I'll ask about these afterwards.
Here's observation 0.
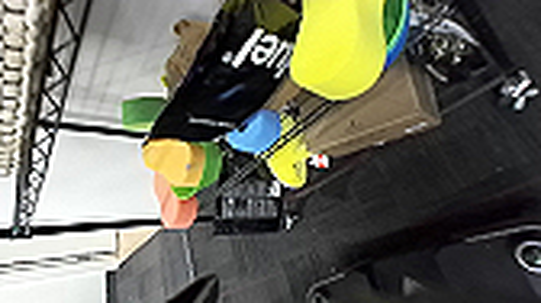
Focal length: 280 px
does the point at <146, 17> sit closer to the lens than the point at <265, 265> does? yes
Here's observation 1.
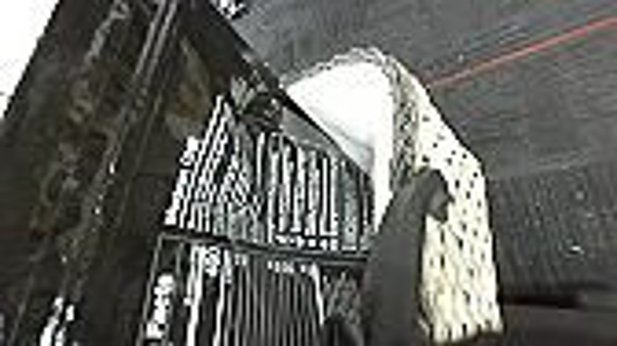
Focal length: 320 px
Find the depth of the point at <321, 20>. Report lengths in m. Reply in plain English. That's 0.997 metres.
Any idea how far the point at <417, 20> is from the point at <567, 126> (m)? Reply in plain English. That's roughly 0.418 metres.
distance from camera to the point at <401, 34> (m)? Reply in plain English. Roughly 0.827 metres.
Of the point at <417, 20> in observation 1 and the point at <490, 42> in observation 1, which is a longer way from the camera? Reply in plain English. It would be the point at <417, 20> in observation 1.
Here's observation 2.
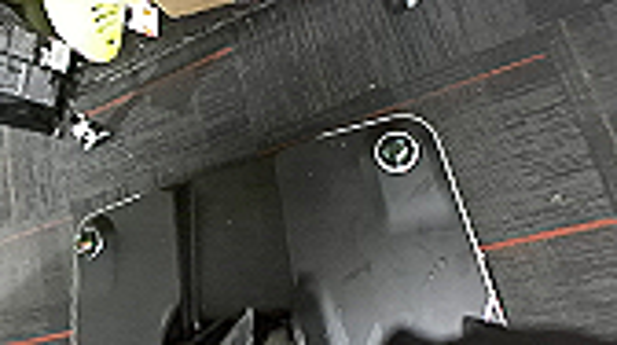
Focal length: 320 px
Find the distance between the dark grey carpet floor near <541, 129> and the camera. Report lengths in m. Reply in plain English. Estimated at 0.618 metres.
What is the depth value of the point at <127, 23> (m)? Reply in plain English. The camera is 0.660 metres from the point at <127, 23>.
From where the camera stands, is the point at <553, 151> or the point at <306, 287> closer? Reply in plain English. The nearer one is the point at <306, 287>.
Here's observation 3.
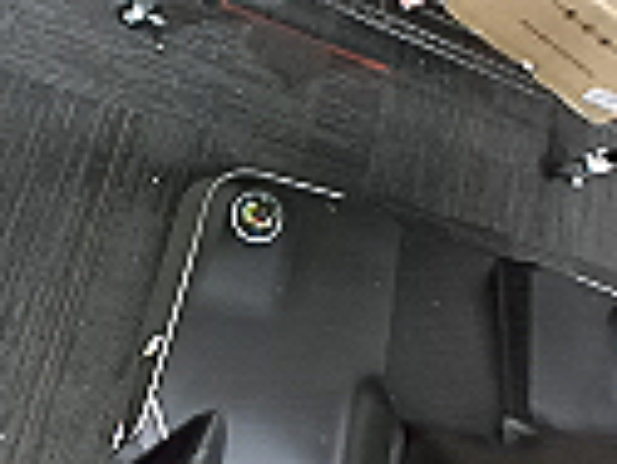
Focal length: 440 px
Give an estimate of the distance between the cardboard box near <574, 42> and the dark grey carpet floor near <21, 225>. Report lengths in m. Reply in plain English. ~0.806 metres
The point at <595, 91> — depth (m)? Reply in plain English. 0.682 metres.
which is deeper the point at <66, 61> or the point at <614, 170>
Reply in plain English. That would be the point at <614, 170>.
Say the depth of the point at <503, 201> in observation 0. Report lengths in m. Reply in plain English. 0.772 metres from the camera.
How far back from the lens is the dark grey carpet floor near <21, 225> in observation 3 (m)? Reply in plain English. Depth: 0.603 metres.
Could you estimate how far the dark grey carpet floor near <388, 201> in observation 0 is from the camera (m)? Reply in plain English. 1.002 metres.
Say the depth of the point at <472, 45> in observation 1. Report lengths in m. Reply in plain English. I'd estimate 0.720 metres.
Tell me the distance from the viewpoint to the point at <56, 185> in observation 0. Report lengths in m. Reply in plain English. It's about 0.768 metres away.
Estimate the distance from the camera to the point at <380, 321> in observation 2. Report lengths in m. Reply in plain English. Approximately 0.390 metres.
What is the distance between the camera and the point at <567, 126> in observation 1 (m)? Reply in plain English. About 0.609 metres from the camera.
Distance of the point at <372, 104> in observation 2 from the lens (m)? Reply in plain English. The depth is 0.716 metres.
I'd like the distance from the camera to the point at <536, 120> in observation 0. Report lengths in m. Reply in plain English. Looks like 0.737 metres.
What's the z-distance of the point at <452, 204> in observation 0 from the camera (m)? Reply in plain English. The depth is 0.858 metres.
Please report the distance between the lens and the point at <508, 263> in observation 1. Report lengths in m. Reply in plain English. 0.646 metres.
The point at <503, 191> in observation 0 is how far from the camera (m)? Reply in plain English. Approximately 0.773 metres.
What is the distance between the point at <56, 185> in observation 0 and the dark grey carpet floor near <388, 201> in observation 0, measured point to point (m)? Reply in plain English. 1.045 metres
